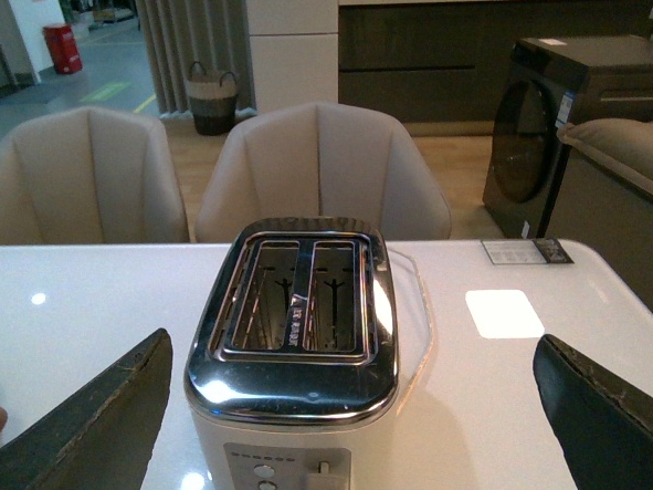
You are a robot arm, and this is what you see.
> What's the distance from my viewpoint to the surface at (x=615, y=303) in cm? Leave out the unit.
65.5
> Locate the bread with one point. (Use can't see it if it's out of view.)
can't see it
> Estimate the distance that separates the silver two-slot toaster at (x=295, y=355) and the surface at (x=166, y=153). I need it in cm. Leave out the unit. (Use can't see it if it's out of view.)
73.3
